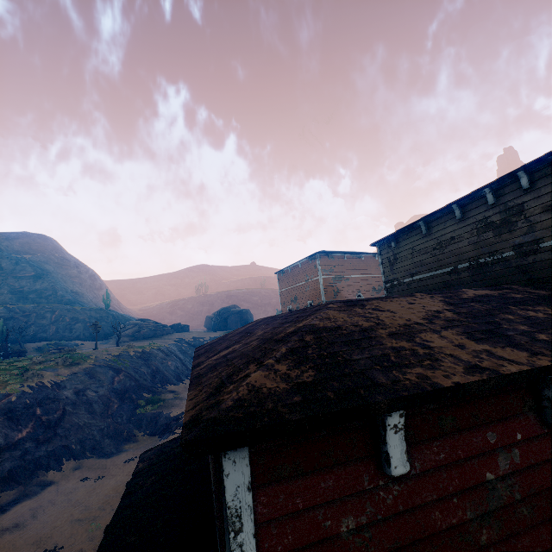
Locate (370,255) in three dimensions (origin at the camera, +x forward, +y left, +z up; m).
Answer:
(26.83, -9.18, 1.97)

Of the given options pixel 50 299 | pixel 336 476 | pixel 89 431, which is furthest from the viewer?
pixel 50 299

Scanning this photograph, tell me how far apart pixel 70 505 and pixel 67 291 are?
192 ft

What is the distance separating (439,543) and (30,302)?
70.6 meters

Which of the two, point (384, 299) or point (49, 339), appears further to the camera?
point (49, 339)

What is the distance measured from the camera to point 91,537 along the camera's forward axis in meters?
11.3

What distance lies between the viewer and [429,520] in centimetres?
211

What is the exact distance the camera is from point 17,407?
18.6m

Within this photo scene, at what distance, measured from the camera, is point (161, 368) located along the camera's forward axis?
3123 centimetres

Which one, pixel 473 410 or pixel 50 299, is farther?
pixel 50 299

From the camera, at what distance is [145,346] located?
34.5 m

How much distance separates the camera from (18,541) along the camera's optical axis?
11570 millimetres

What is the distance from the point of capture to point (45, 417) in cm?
1931

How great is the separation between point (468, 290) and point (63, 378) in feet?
94.9

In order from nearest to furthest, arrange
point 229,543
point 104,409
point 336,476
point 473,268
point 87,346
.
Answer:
point 229,543 < point 336,476 < point 473,268 < point 104,409 < point 87,346

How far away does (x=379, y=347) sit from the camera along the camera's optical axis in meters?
2.76

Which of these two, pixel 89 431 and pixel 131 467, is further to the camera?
pixel 89 431

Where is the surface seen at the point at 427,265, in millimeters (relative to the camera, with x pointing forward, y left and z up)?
(10711, -5874, 418)

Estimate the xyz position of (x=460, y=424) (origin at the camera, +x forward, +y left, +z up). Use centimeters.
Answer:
(234, -156, -126)

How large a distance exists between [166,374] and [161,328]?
65.4ft

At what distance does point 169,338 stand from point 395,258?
42156mm

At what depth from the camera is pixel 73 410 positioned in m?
20.9

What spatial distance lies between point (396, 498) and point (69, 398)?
26791mm
